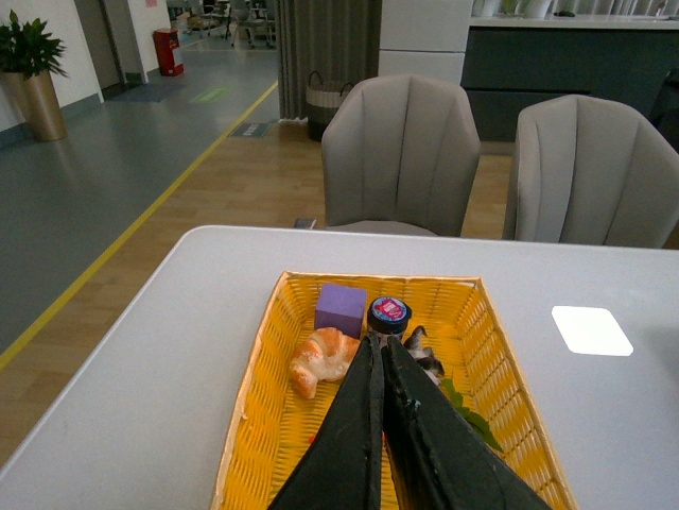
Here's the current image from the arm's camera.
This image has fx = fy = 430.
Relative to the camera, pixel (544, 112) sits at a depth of 1.048 metres.
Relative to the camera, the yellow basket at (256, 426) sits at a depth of 0.405 metres.
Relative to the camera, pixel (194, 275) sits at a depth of 0.706 metres.
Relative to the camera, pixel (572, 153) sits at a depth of 1.062 metres.
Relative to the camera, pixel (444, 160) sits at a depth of 1.172 metres.
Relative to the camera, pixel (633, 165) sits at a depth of 1.048 metres.
